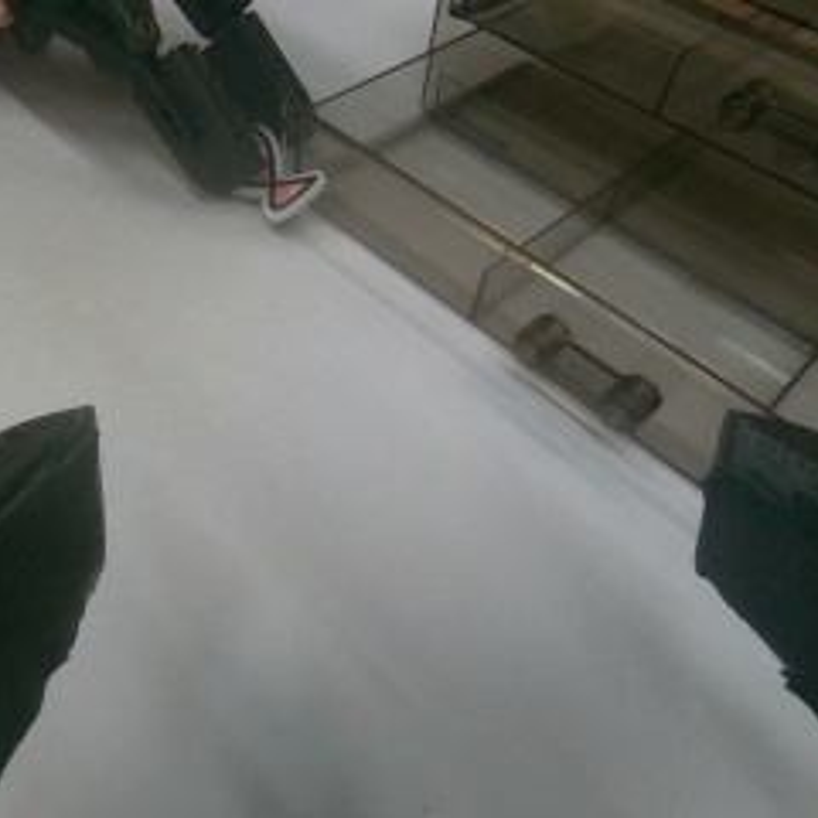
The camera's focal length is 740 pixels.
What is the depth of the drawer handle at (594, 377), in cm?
17.4
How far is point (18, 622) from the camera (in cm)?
7.0
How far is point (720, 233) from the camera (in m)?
0.214
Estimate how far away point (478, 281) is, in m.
0.193
